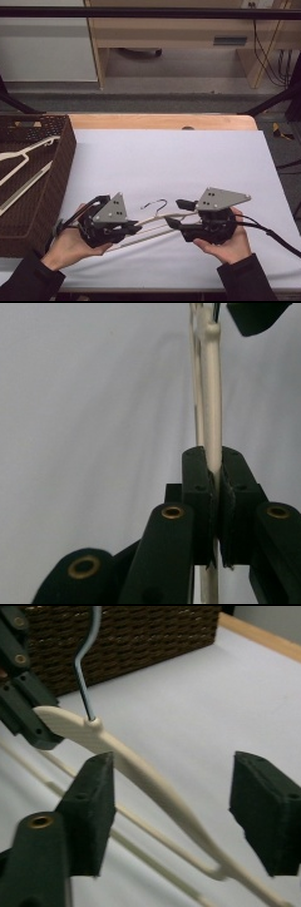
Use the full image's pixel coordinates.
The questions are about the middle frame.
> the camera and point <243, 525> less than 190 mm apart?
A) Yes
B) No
A)
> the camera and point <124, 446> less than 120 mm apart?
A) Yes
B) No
B)
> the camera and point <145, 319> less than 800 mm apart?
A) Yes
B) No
A)
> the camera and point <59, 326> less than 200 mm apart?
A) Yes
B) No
B)
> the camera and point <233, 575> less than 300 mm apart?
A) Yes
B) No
A)
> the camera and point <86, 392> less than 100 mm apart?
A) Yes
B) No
B)
